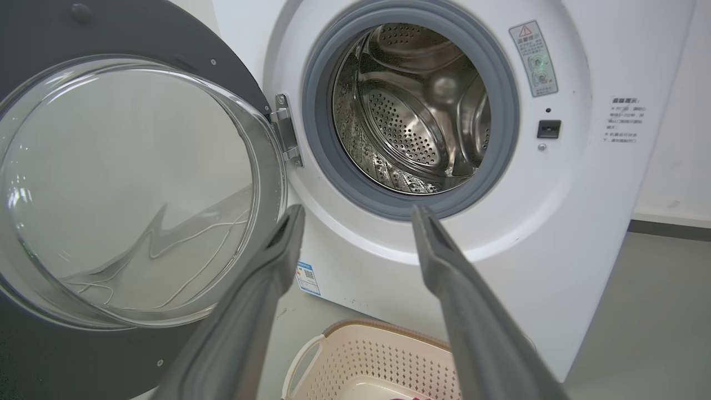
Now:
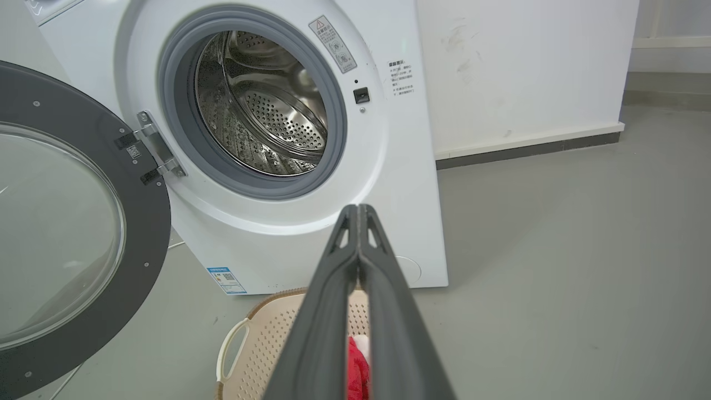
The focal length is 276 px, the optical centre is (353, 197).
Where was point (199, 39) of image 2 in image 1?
[365, 28]
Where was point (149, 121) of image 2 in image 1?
[285, 105]
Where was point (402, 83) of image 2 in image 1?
[623, 127]
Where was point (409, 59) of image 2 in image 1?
[646, 99]
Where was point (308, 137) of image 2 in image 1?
[422, 150]
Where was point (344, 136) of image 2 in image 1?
[502, 170]
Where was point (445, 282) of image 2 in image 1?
[563, 377]
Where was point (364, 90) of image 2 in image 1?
[555, 123]
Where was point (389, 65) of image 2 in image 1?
[612, 101]
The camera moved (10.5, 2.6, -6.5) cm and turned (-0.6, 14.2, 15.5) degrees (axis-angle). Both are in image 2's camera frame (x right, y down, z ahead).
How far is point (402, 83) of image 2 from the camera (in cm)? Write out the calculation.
Match in image 1: (623, 127)
Lens distortion: too large to triangulate
Depth ≈ 39.6 cm
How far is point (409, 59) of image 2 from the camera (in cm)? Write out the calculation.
Match in image 1: (646, 99)
Lens distortion: too large to triangulate
Depth ≈ 37.7 cm
